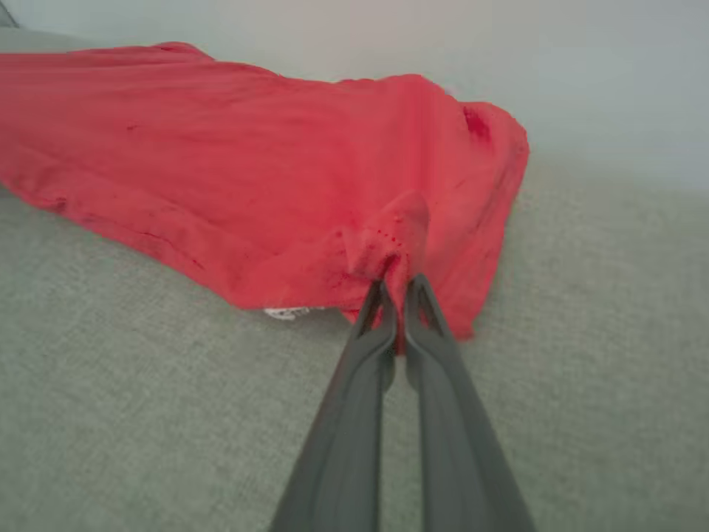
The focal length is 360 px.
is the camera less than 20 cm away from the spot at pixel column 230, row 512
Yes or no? yes
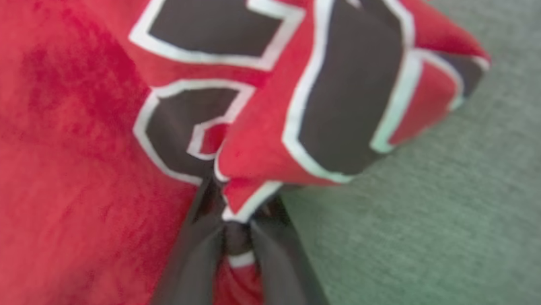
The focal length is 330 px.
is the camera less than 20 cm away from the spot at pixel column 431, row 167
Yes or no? yes
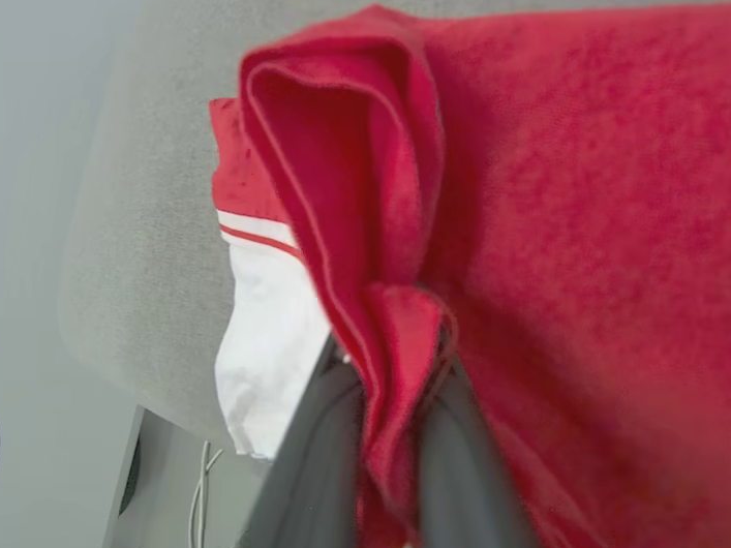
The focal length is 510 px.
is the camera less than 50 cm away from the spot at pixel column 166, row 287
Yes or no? yes
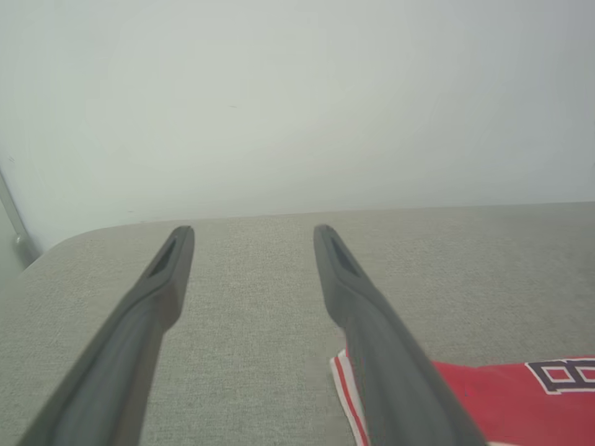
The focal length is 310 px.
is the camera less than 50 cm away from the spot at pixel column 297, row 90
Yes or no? no
